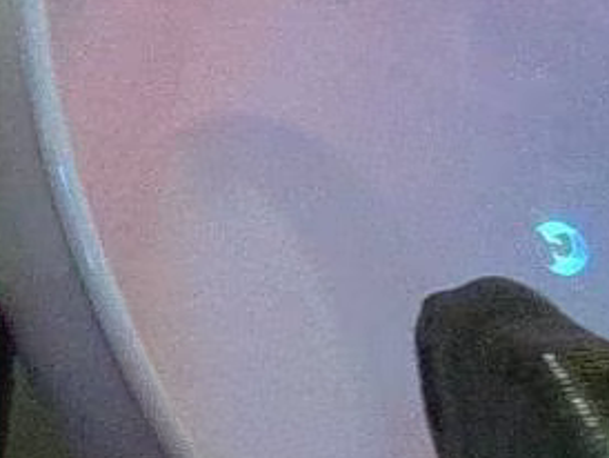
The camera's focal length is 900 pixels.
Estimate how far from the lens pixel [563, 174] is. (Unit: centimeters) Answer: 18.9 cm.
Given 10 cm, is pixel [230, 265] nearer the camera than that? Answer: No.
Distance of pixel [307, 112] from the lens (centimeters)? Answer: 16.9 cm.
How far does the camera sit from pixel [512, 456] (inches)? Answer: 3.1 in.
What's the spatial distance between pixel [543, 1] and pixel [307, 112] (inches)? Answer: 2.1 in.
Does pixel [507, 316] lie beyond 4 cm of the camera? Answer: Yes.
